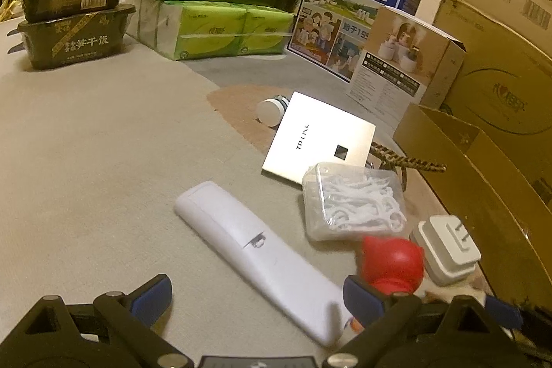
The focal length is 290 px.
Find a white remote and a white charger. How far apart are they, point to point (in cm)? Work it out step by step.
White remote: pixel (238, 235), depth ≈ 18.5 cm
White charger: pixel (450, 251), depth ≈ 20.6 cm
Offset in the image plane ≈ 17.8 cm
Depth offset = 20.6 − 18.5 = 2.1 cm
Straight-line distance = √(offset in the image plane² + depth offset²) = √(17.8² + 2.1²) = 17.9 cm
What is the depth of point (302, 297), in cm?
17.0
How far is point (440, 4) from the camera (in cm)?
36.2
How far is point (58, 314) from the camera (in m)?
0.070
